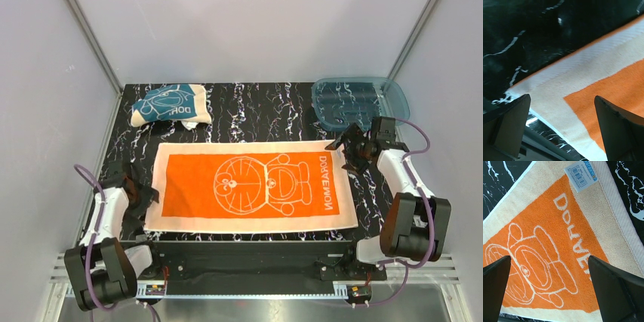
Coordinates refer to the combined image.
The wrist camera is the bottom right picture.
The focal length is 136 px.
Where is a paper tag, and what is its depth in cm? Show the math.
Location: (580, 174)
Endpoints: (575, 162), (588, 186)
Size in the image = √((588 - 575)² + (186 - 162)²) = 27 px
Actual size ≈ 3.5 cm
Depth = focal length · actual size / size in the image = 136 · 3.5 / 27 = 17.6 cm
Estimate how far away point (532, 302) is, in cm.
41.6
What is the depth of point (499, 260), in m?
0.126
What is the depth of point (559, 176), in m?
0.207
